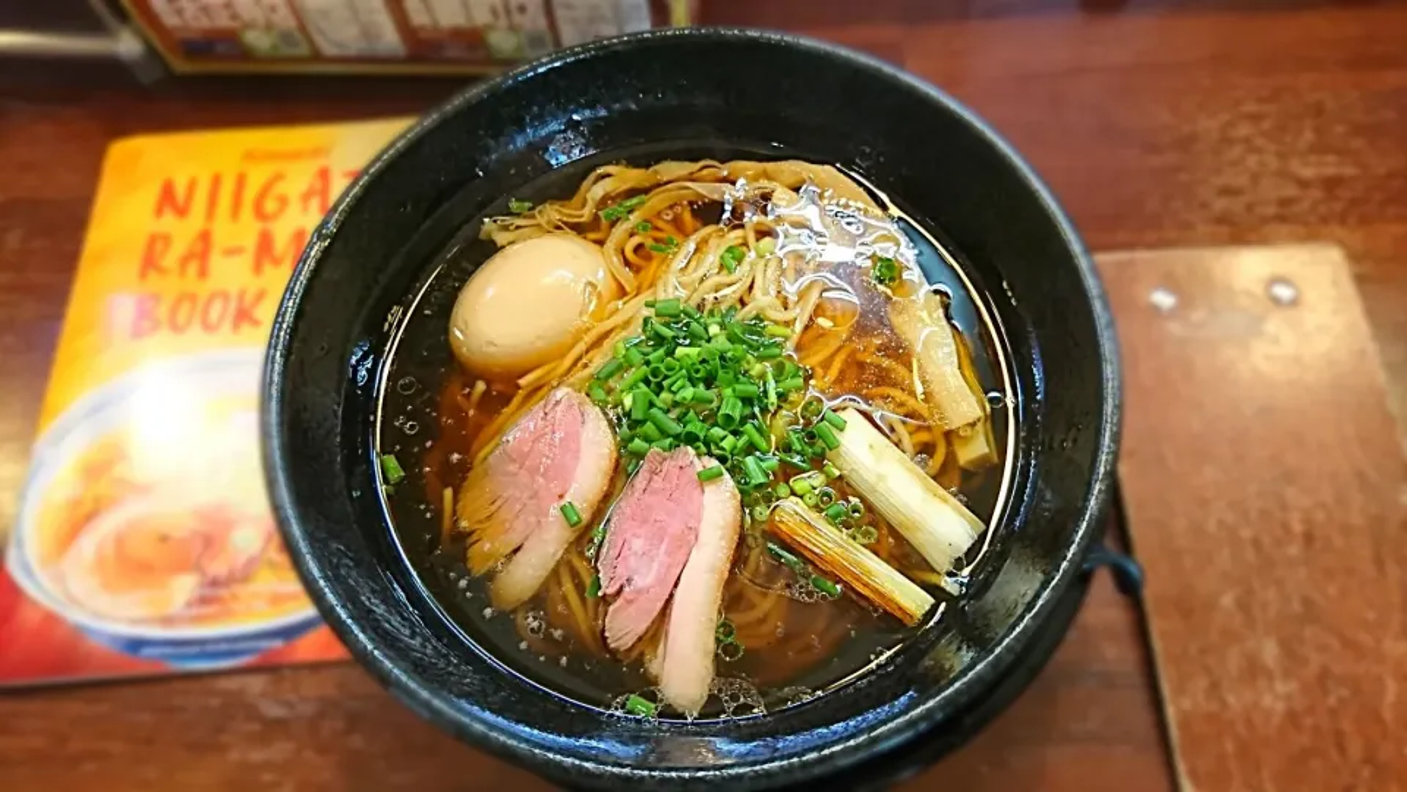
**Determine whether the charred leek piece near 903,493 is narrower than 30 mm. Yes or no?**
yes

**Determine whether the duck slice with pink center near 671,568 is narrower than 20 mm. Yes or no?**
no

**Distance from the sliced duck breast near 698,600 to the charred leek piece near 903,493? Use a full sentence.**
The segment joining the charred leek piece near 903,493 and the sliced duck breast near 698,600 has a length of 67 mm.

**If you measured the charred leek piece near 903,493 with a tape, what would you get along its longest side? Use a full sentence.**
In the real world, the longest dimension of the charred leek piece near 903,493 is about 54 mm.

**Length of the sliced duck breast near 698,600 (longest side)? Use a full sentence.**
The maximum extent of the sliced duck breast near 698,600 is roughly 68 mm.

